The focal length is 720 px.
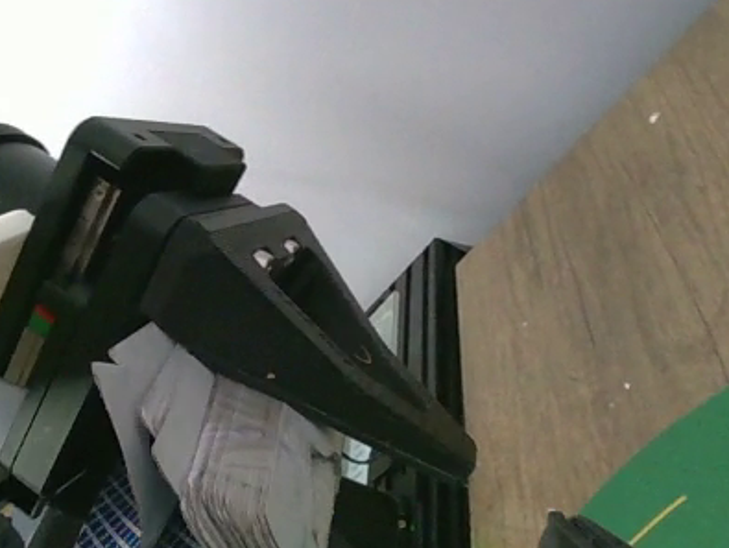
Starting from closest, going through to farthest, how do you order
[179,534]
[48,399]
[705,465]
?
1. [179,534]
2. [48,399]
3. [705,465]

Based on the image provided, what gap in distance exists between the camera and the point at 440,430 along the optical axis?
6.12 inches

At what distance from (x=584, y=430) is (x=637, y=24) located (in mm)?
335

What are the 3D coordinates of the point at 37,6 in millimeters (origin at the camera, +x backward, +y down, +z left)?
(-586, -229, 278)

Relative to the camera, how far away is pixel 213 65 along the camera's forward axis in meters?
0.618

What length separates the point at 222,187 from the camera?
0.164 m

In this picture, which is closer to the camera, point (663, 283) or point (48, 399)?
point (48, 399)

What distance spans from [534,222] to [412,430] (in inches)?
17.27

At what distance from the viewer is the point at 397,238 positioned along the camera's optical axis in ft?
2.409

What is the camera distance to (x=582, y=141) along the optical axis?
55.9 cm

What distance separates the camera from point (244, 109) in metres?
0.646

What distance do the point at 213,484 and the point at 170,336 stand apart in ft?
0.122

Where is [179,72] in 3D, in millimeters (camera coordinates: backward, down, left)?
(-624, -177, 163)

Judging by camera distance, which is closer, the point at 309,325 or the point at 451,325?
the point at 309,325

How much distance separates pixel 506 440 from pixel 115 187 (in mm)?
381

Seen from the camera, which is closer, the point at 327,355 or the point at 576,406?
the point at 327,355

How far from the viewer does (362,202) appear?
707 millimetres

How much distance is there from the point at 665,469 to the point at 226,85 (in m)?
0.463

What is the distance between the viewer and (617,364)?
0.414 meters

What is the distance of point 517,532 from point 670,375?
0.405ft

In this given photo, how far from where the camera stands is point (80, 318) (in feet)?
0.445

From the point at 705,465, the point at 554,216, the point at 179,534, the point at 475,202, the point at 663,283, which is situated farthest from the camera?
the point at 475,202

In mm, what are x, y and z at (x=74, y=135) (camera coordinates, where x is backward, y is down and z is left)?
(-131, -26, 55)
